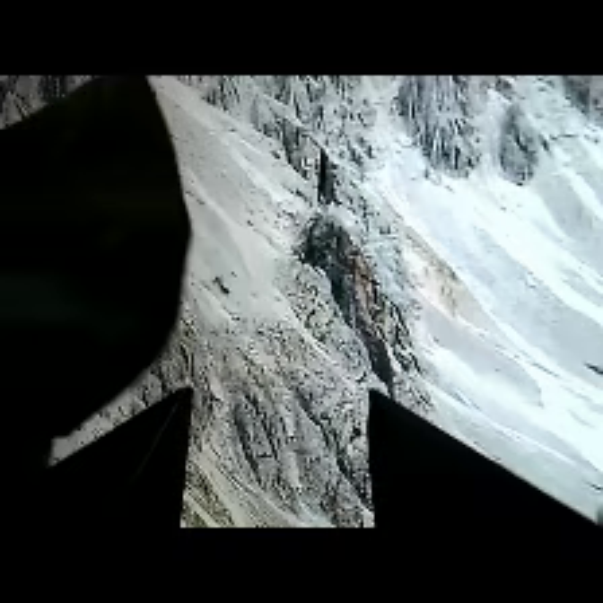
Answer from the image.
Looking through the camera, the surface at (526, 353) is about 395mm away.
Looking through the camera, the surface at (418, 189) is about 416mm away.
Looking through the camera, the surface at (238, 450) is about 474mm away.
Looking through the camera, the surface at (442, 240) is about 412mm away.
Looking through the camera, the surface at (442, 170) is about 410mm away.
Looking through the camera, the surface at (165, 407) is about 148mm away.
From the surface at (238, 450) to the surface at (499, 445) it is 188mm.
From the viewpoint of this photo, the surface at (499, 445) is 403mm away.
